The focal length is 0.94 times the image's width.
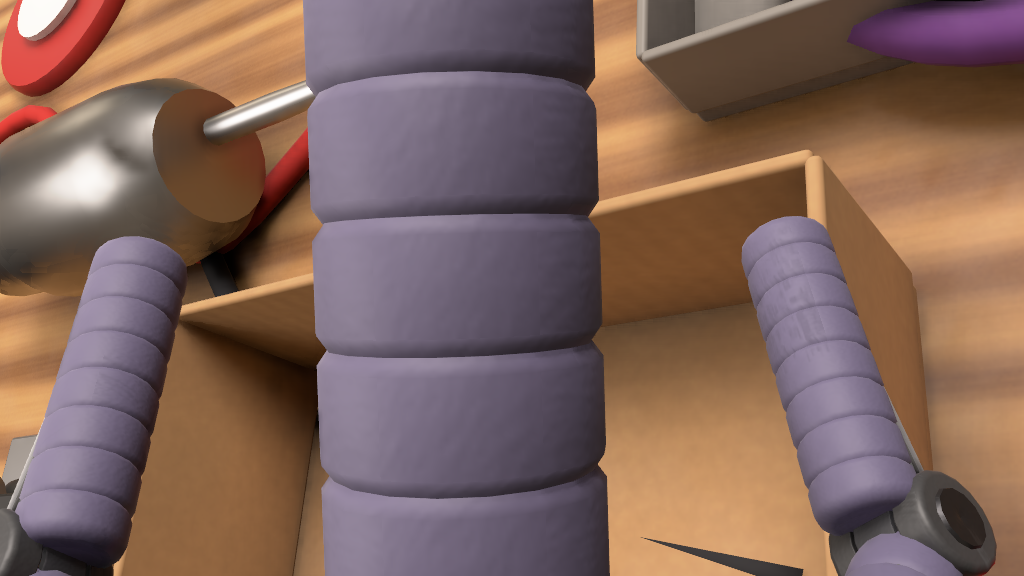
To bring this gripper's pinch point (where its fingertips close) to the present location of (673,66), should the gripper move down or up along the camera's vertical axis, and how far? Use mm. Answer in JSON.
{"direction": "up", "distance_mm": 61}

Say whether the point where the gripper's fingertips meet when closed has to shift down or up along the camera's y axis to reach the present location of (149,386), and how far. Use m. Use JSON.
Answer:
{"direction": "down", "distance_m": 0.038}

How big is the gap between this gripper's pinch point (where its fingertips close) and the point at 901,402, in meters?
0.20

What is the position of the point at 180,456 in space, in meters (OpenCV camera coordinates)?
(-0.139, 0.071, 0.407)

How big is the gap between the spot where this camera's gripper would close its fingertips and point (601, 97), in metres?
0.34

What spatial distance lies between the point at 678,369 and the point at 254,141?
0.32 m

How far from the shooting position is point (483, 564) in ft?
0.13

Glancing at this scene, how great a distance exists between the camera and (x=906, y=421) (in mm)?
285

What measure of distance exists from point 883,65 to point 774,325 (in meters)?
0.27

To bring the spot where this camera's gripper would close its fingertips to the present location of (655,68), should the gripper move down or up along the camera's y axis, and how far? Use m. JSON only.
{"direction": "up", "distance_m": 0.060}

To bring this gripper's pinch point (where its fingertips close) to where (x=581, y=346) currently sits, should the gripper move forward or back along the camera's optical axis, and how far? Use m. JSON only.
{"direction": "back", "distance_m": 0.086}

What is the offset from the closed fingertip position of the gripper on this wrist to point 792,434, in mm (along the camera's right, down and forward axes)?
(45, 45, 4)

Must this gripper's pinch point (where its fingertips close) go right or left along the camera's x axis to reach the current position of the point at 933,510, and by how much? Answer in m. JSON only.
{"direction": "right", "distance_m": 0.058}

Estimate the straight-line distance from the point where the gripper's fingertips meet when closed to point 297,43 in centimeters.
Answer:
53.3

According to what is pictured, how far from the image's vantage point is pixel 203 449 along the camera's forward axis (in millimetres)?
416

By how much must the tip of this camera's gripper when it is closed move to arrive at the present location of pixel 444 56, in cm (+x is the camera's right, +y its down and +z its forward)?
(0.4, 1.5, -9.0)

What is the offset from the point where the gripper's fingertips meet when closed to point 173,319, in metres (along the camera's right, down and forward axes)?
(-0.043, 0.029, 0.013)

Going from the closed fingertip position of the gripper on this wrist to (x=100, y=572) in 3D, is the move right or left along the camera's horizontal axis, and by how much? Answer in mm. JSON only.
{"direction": "left", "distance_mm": 46}

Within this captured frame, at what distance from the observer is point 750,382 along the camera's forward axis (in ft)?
1.14

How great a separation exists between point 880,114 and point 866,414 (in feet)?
0.89
